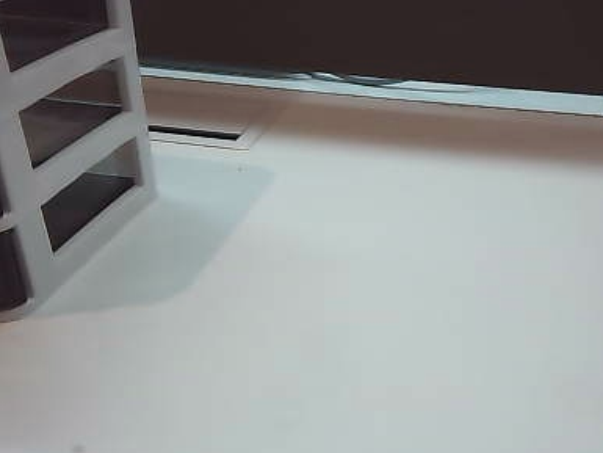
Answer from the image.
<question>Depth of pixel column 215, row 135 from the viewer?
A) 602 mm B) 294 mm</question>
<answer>A) 602 mm</answer>
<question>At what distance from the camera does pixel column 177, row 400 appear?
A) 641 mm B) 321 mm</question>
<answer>B) 321 mm</answer>
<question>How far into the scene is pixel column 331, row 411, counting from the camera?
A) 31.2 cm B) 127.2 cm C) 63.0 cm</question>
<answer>A) 31.2 cm</answer>
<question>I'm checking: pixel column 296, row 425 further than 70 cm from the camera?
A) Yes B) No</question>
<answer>B) No</answer>
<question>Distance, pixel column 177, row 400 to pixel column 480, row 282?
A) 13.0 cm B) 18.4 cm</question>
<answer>B) 18.4 cm</answer>
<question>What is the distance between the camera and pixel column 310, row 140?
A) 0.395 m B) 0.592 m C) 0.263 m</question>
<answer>B) 0.592 m</answer>
